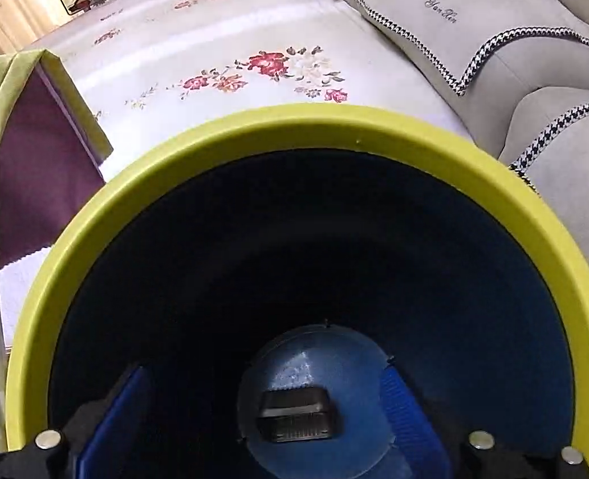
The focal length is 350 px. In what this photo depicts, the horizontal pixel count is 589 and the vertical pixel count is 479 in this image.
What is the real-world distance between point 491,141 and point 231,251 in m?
0.658

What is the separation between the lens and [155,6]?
4.157 feet

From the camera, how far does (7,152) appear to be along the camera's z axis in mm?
253

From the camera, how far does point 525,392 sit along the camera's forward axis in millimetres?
113

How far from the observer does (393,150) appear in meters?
0.131

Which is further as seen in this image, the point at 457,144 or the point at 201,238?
the point at 201,238

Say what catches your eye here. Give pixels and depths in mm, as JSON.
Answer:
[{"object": "bin", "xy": [325, 132], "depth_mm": 133}]

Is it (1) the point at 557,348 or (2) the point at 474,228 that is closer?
(1) the point at 557,348

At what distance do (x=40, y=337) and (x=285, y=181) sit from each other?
0.395 ft

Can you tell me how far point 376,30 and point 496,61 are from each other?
0.541 metres

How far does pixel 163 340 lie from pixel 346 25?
111.0 cm

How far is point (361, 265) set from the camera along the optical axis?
0.594 feet

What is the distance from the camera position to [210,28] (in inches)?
41.40

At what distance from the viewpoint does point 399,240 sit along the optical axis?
16.2 centimetres

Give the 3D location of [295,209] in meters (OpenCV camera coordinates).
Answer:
(0.000, -0.014, 0.161)

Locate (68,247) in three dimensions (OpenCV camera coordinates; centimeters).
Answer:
(-8.7, 0.1, 11.6)

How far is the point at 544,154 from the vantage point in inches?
17.46
